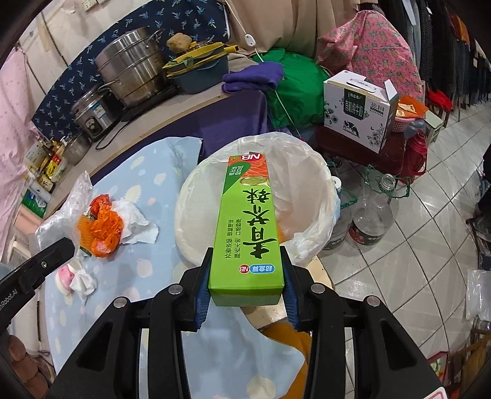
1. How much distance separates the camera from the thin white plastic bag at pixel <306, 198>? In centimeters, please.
34.6cm
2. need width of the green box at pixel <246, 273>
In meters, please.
0.037m
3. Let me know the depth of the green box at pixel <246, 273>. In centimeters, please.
9.3cm
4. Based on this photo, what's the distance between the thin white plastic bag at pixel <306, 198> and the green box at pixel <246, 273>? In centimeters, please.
28.1cm
